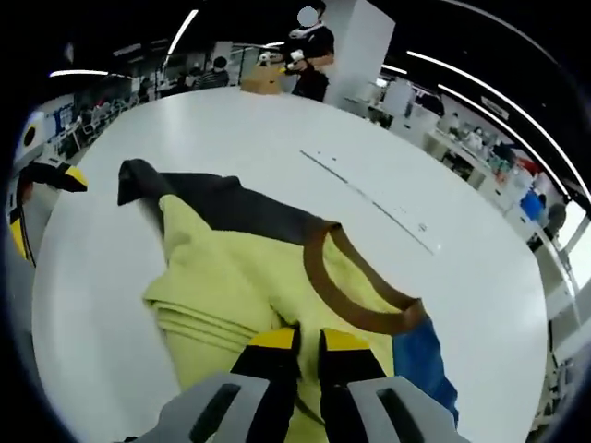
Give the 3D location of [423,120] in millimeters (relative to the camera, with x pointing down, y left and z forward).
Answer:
(-1244, -1251, 1527)

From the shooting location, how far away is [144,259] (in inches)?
5.56

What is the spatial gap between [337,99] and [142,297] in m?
2.78

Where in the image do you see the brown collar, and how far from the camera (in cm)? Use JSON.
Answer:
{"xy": [355, 291], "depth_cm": 16.2}

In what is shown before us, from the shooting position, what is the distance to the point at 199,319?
0.329 feet

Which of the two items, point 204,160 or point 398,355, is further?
point 204,160

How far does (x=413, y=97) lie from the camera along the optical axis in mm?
1522

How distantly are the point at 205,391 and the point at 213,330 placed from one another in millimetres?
58

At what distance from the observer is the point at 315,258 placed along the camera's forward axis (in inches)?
7.06

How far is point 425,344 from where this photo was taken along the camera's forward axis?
0.13 metres

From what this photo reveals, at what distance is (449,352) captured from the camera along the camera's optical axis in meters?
0.13

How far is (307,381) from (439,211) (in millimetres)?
361

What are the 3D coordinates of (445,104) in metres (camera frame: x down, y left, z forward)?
(-3.772, -3.973, 3.503)

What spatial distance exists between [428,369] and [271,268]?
169 mm

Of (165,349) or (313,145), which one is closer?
(165,349)

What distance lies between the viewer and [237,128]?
1.321 feet

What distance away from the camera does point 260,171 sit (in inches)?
10.87

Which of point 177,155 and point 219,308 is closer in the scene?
point 219,308
